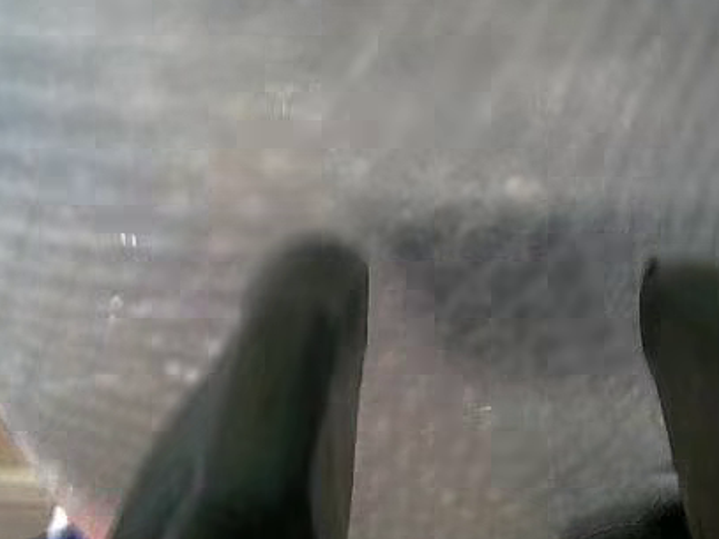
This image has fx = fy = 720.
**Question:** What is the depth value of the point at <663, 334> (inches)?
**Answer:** 3.5 inches

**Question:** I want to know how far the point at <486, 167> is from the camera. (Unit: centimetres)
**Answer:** 11.1 centimetres

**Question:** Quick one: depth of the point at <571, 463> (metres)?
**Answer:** 0.173 metres

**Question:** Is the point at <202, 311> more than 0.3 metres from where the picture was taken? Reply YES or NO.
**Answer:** NO

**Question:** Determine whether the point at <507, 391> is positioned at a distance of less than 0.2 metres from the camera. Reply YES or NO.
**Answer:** YES

